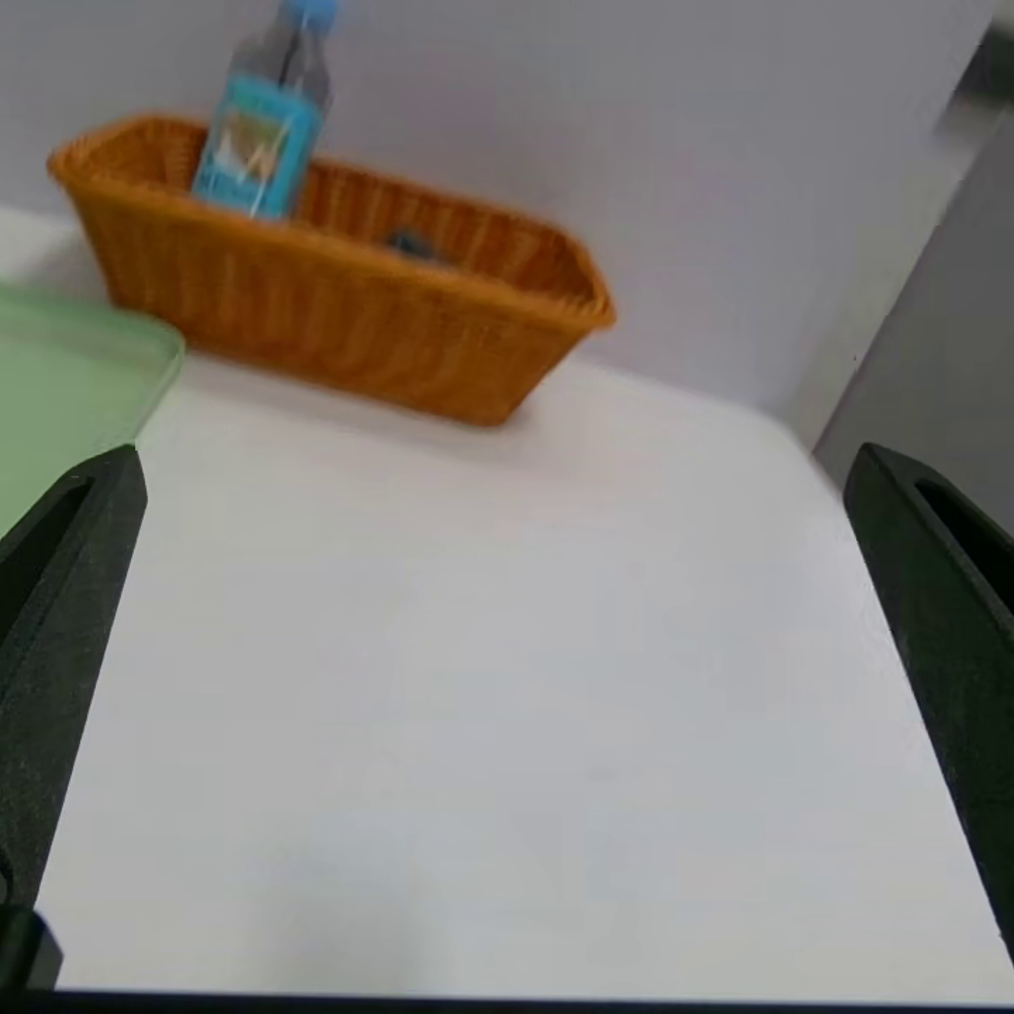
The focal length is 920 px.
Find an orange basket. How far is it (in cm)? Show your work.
Location: (296, 297)
Endpoints: (70, 198), (577, 343)
Apparent span = sqrt((577 - 70)^2 + (343 - 198)^2) = 527 px
True span ≈ 25.5 cm
Depth = focal length * true span / apparent span = 920 * 25.5 / 527 = 44.5 cm
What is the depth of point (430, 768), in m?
0.283
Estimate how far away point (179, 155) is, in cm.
57.9
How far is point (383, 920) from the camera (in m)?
0.234
